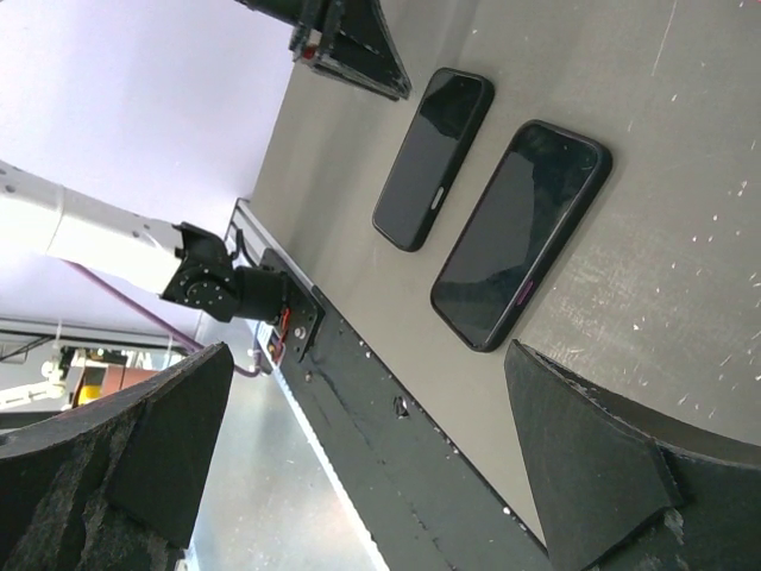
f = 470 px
What direction, left or right, puts the gripper in line with the black phone case located at <488, 88>?
Answer:
right
How far in front of the tool tip does the black phone case located at <488, 88> sit along the tool axis, ignoring sideways offset? Round it. Say it as you would aloud.
Answer:
twenty-six centimetres
